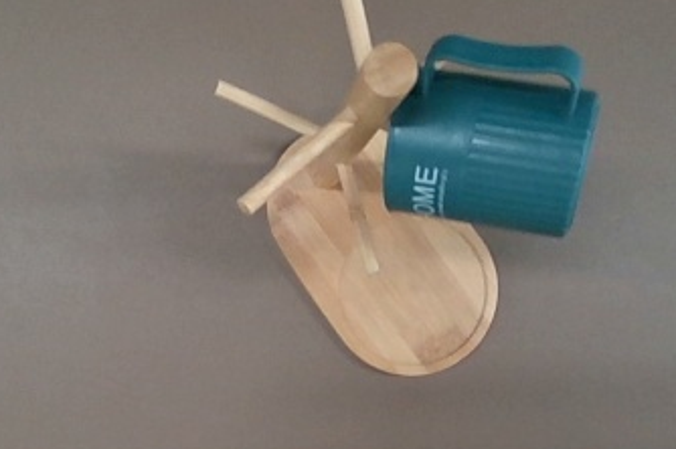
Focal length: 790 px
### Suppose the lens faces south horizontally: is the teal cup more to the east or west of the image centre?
West.

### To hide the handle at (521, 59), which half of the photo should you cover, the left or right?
Right.

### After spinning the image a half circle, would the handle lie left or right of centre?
Left.

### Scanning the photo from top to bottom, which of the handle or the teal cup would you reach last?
The teal cup.

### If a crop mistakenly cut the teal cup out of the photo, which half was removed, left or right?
Right.

